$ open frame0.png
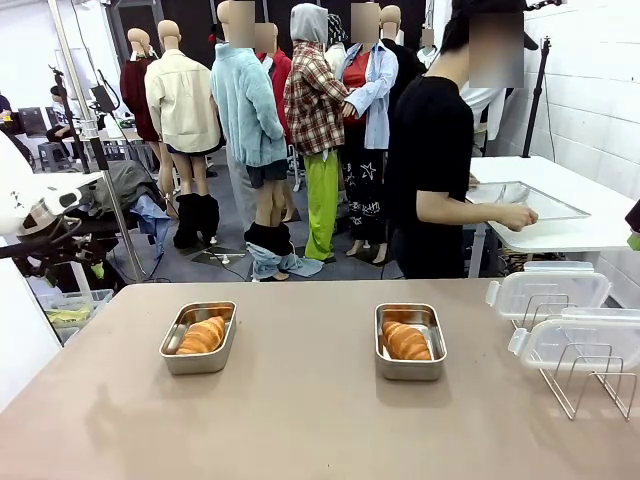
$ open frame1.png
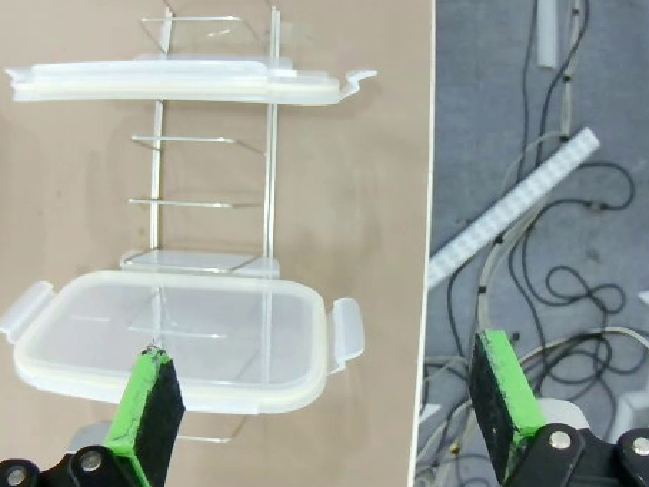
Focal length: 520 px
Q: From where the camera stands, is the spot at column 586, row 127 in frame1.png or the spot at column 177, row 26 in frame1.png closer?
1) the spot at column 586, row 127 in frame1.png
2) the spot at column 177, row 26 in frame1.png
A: 2
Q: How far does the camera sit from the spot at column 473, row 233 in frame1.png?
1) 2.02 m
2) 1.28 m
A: 2
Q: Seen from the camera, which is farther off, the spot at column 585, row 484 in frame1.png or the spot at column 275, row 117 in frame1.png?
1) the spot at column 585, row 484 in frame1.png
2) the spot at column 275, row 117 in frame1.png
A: 2
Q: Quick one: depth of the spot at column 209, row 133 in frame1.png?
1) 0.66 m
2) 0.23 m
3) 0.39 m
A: 3
